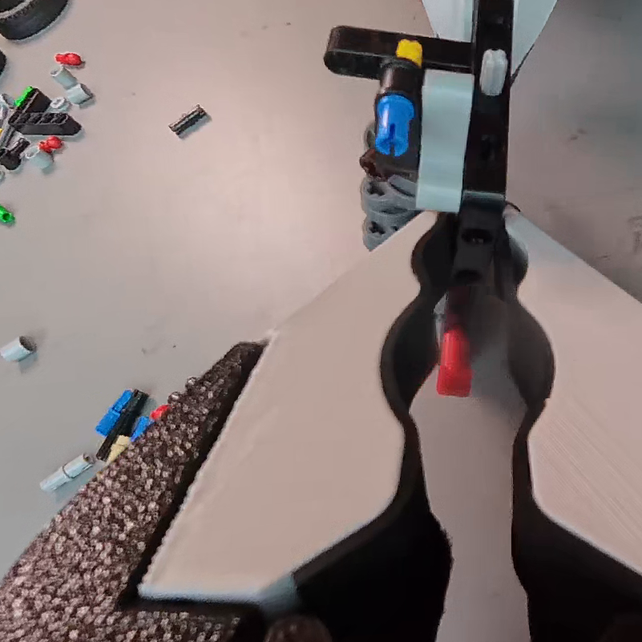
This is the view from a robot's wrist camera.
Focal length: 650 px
(1) pixel column 287, row 19 or pixel column 640, row 569 nearer to camera
Solution: pixel column 640, row 569
(2) pixel column 591, row 129 or pixel column 453, row 111 nearer to camera
Solution: pixel column 453, row 111
(3) what is distance of pixel column 552, row 567 to the camera
Solution: 2.8 inches
(4) I'm wondering how far pixel column 453, row 111 is from pixel column 287, row 19.
Solution: 9.1 inches
